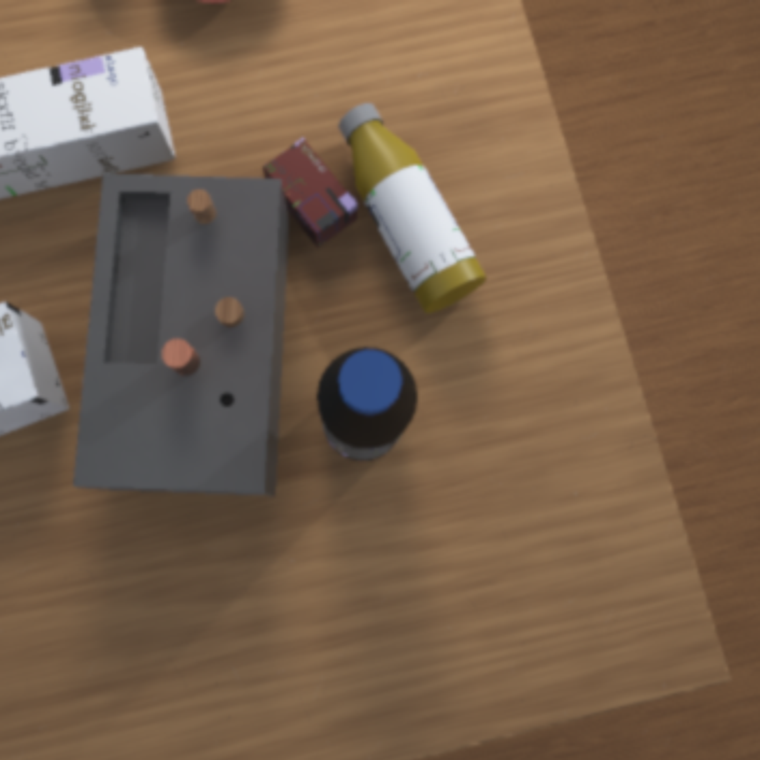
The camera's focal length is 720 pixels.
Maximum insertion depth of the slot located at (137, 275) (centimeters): 1.1 cm
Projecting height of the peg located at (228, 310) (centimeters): 1.0 cm
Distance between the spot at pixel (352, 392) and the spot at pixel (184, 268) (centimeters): 16.9 cm
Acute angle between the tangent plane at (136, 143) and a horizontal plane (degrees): 90 degrees
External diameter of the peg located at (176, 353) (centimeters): 1.7 cm
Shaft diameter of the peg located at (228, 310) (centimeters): 1.6 cm
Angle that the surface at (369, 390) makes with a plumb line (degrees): 90 degrees
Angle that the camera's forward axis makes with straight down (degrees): 11 degrees
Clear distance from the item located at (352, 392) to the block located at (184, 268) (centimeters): 3.1 cm
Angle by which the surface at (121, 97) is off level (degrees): 0 degrees
